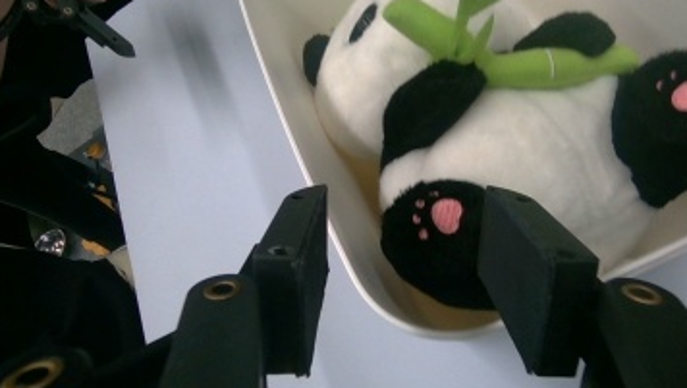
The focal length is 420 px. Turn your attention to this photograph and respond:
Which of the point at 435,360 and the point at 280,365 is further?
the point at 435,360

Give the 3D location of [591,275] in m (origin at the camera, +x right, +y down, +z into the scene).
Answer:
(0.041, 0.013, 0.068)

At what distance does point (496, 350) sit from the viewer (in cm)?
25.0

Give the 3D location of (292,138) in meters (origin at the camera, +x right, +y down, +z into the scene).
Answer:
(-0.021, -0.023, 0.176)

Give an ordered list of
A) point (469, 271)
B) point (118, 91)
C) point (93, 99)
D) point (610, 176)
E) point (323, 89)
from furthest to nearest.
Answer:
point (93, 99)
point (118, 91)
point (323, 89)
point (610, 176)
point (469, 271)

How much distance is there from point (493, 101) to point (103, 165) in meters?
1.339

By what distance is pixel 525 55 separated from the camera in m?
0.188

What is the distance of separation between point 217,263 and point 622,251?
28.4 cm

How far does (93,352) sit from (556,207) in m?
0.448

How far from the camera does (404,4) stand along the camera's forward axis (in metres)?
0.182

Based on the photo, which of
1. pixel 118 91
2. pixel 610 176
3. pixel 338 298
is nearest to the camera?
pixel 610 176

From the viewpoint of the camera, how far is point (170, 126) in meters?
0.433

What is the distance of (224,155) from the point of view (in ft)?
1.281

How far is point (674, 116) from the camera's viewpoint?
0.498 feet

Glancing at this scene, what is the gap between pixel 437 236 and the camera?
14.6cm

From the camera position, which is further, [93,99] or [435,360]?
[93,99]

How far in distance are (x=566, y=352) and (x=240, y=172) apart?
1.096 feet

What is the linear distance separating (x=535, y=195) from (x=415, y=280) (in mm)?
64

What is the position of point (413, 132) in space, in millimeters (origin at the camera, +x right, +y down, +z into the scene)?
(34, -29, 197)

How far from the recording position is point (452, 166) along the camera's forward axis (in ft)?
0.600

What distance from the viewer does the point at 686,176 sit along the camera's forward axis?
160 mm

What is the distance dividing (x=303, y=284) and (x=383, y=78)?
167 mm

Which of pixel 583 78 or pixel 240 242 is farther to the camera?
pixel 240 242
